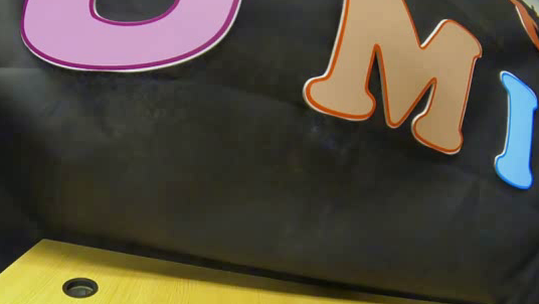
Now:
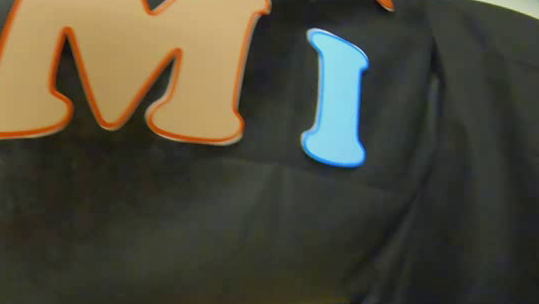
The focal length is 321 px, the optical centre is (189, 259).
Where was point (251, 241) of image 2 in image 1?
[453, 231]
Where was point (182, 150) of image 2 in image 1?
[425, 153]
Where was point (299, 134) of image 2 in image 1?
[493, 155]
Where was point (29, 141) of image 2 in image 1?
[342, 121]
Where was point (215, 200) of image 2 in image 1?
[441, 195]
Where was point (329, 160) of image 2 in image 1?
[510, 180]
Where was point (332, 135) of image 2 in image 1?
[513, 160]
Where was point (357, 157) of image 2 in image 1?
[527, 182]
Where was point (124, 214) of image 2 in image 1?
[388, 192]
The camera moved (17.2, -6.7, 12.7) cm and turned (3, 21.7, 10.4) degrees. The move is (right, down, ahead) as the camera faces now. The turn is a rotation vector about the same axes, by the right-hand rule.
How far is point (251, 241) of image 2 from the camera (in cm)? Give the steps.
Same point in image 1: (453, 231)
Lens distortion: too large to triangulate
Depth by eye: about 43.7 cm
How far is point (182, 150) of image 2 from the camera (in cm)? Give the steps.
Same point in image 1: (425, 153)
Lens distortion: too large to triangulate
Depth by eye: about 33.5 cm
